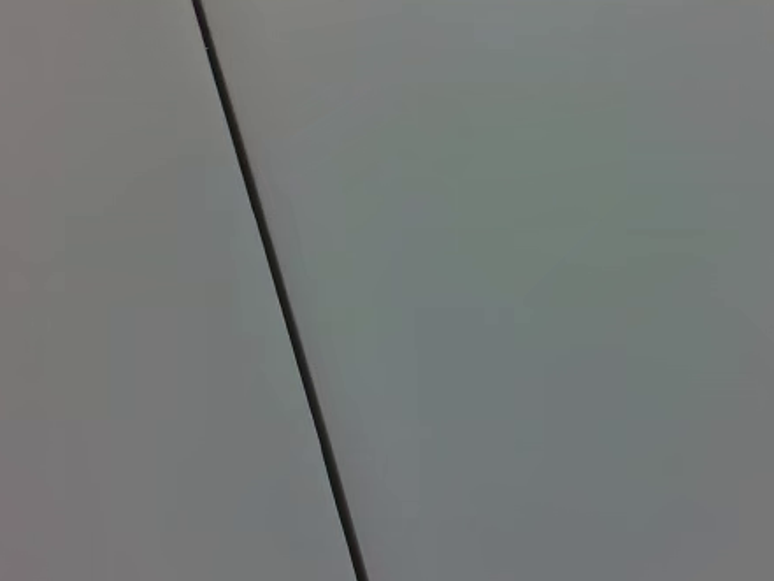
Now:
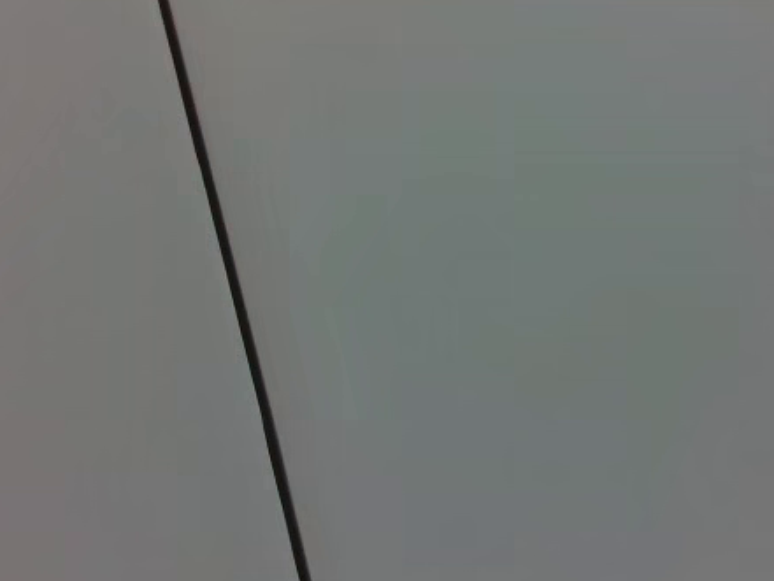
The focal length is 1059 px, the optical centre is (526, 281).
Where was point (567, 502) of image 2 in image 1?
[615, 522]
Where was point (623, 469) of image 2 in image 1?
[667, 488]
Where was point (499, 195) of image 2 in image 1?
[536, 233]
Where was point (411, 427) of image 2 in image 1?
[464, 455]
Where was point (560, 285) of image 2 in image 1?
[598, 315]
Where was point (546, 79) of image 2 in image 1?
[575, 124]
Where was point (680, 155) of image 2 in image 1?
[704, 188]
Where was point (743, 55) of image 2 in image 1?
[758, 92]
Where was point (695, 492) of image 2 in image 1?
[736, 507]
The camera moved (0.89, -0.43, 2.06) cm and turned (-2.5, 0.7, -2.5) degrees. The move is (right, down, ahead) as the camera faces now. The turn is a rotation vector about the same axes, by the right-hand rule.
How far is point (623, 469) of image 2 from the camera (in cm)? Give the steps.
In image 1: (667, 488)
Lens distortion: small
Corrected for the turn = (667, 488) rotated by (2.5, -0.7, 2.5) degrees = (645, 446)
Parallax in y = 446 − 469 = -23 px
Pixels from centre = 446 − 281 = 165 px
Depth = (focal length × move down − pixels from centre × move ahead) ÷ parallax = (1059 × (-0.43) − 165 × 2.06) ÷ (-23) = (-455.37 − 339.9) ÷ (-23) = -795.27 ÷ (-23) = 34.6 cm
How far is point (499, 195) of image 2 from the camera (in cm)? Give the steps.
In image 1: (536, 233)
Lens distortion: small
Corrected for the turn = (536, 233) rotated by (2.5, -0.7, 2.5) degrees = (526, 187)
Parallax in x = 526 − 499 = 27 px
Pixels from centre = 526 − 526 = 0 px
Depth = (focal length × move right − pixels from centre × move ahead) ÷ parallax = (1059 × 0.89 − 0 × 2.06) ÷ 27 = (942.51 − 0) ÷ 27 = 942.51 ÷ 27 = 34.9 cm
